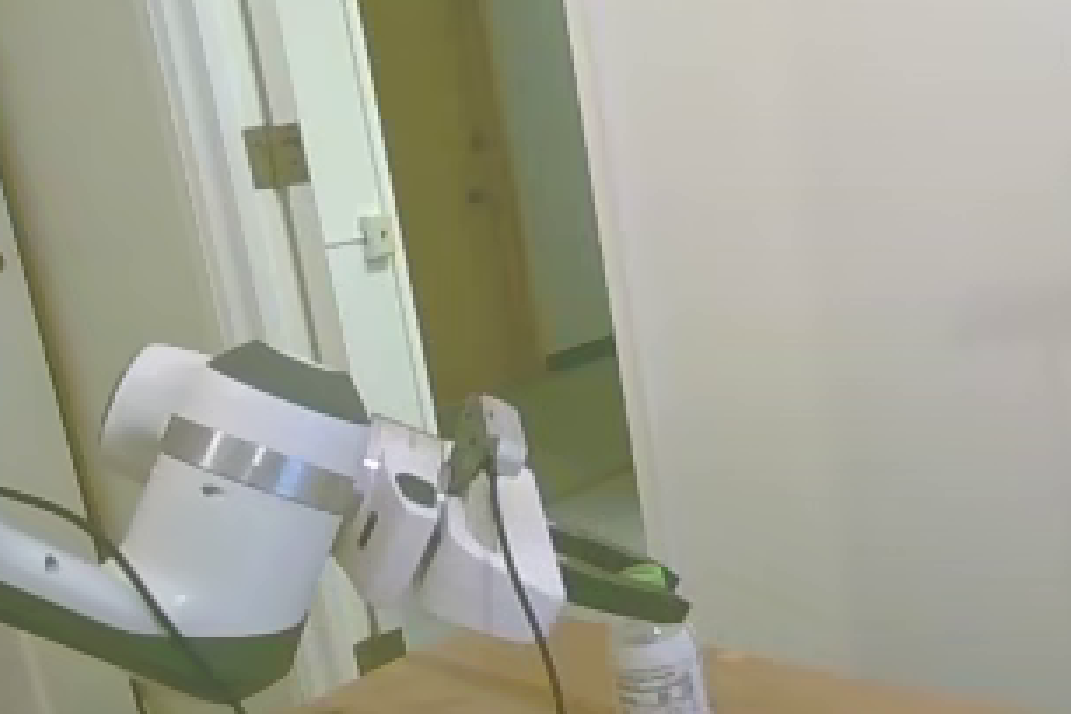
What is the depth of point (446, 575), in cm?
74.6
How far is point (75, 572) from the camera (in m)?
0.609
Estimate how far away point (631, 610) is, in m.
0.854
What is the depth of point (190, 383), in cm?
69.2
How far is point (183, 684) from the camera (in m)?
0.660
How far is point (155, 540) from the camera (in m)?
0.665
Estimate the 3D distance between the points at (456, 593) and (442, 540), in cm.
3.0
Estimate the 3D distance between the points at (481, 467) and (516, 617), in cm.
16.4
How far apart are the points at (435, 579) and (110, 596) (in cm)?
17.4
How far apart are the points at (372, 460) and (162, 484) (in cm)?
12.9
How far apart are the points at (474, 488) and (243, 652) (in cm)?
21.7
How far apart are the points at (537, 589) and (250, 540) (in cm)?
15.8
